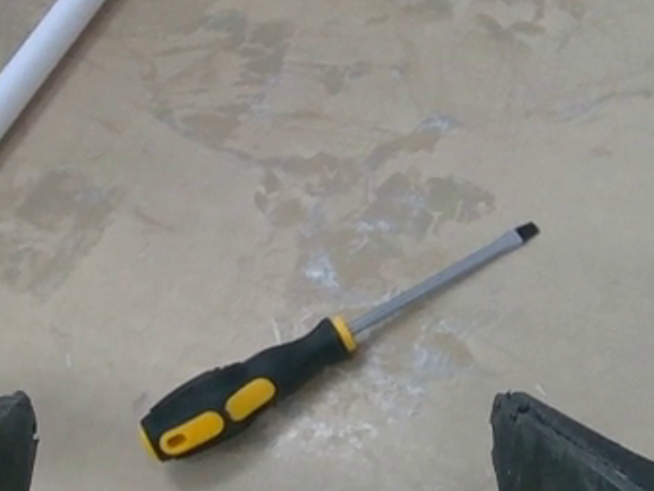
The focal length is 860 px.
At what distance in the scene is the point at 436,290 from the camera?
1.296 feet

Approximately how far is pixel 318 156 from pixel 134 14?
212 millimetres

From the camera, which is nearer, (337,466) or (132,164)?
(337,466)

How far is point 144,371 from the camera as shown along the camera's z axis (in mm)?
416

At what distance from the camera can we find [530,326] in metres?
0.372

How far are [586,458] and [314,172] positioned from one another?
35.8 cm

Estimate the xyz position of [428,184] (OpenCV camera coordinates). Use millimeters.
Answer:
(49, -30, 431)

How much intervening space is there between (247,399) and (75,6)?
1.108 ft

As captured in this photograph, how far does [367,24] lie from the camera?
1.679ft

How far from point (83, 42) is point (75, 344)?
0.811 feet

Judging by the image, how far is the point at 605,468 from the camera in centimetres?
10.5

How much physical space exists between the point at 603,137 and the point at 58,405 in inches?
11.68

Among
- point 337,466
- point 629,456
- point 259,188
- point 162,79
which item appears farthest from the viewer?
point 162,79

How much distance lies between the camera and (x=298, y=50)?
1.699 feet

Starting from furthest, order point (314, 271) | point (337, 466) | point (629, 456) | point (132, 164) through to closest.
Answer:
point (132, 164), point (314, 271), point (337, 466), point (629, 456)

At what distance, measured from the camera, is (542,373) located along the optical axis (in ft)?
1.176

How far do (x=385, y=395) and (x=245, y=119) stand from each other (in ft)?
0.652

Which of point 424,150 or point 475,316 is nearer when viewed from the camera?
point 475,316

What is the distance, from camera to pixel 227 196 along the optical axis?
46.6 cm

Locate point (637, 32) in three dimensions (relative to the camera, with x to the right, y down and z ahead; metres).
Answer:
(0.157, -0.108, 0.448)

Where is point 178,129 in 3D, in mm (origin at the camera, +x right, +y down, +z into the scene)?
(-90, -69, 509)

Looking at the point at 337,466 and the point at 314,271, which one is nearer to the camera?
the point at 337,466

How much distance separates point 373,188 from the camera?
1.443ft
